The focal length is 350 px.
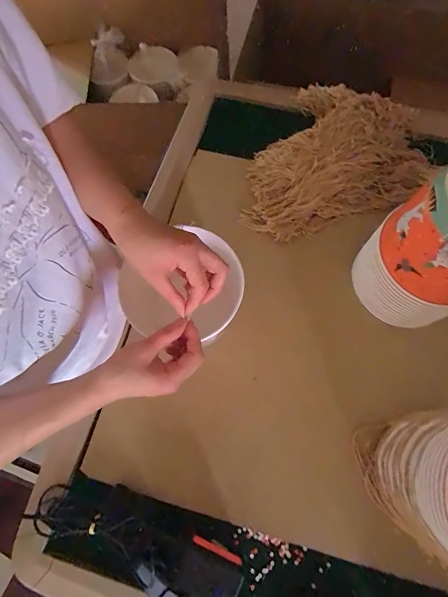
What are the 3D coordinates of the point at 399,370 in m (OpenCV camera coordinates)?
(0.272, 0.111, 0.546)

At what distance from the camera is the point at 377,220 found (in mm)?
610

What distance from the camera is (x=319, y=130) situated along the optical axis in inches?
24.51

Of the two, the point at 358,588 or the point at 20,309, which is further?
the point at 358,588

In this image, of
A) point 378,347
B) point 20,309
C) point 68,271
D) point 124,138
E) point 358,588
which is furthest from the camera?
point 124,138

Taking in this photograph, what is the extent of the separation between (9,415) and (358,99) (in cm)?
75.1

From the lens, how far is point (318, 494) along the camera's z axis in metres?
0.513

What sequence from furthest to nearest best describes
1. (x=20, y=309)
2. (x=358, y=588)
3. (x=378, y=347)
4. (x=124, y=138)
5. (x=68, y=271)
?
(x=124, y=138) → (x=378, y=347) → (x=358, y=588) → (x=68, y=271) → (x=20, y=309)

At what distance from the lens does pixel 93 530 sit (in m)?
0.467

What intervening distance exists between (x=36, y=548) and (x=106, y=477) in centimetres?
11.8

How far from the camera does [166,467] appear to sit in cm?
51.8

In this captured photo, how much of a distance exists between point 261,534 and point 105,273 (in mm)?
419

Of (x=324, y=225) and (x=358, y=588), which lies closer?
(x=358, y=588)

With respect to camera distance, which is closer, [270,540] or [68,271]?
[68,271]

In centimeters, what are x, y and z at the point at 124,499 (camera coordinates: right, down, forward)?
(-13.8, 27.9, 49.4)

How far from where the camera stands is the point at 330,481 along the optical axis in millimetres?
519

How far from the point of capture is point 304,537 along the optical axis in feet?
1.600

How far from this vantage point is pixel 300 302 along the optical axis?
2.021ft

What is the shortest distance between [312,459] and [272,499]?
8.3 centimetres

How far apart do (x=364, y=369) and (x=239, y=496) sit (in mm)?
270

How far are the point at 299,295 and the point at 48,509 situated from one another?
0.492m

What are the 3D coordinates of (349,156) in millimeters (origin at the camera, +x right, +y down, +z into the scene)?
(214, -242, 592)

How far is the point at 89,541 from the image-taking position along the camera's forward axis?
464mm
